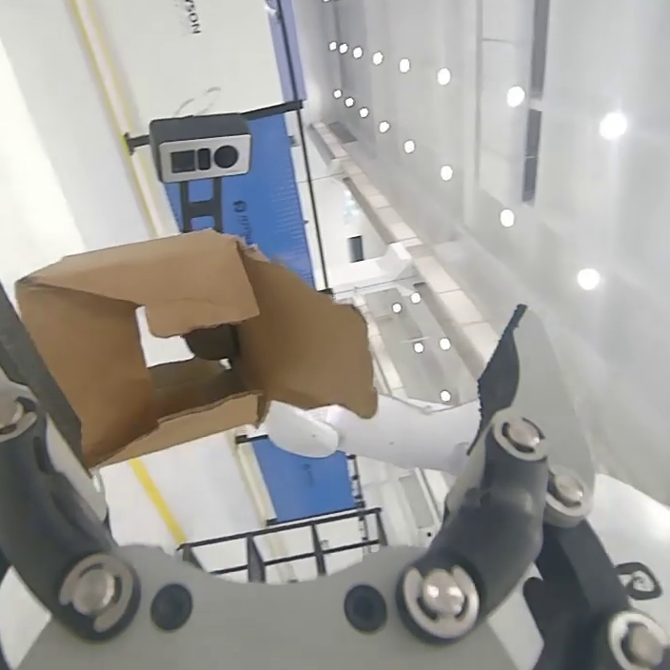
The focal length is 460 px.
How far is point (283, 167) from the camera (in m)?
3.123
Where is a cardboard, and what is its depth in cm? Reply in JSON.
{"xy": [299, 346], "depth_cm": 15.8}
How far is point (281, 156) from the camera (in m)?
3.090
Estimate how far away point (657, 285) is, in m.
4.046
